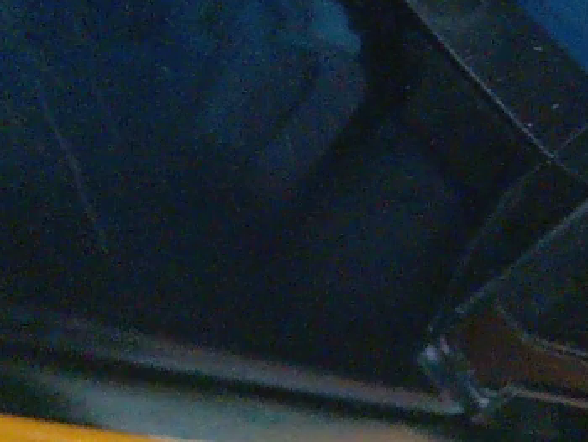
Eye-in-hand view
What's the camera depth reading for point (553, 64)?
85 millimetres.

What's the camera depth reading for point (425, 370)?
71 millimetres.

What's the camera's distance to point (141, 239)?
67 millimetres.

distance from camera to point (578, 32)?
82 millimetres.

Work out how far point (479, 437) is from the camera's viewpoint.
69 millimetres.

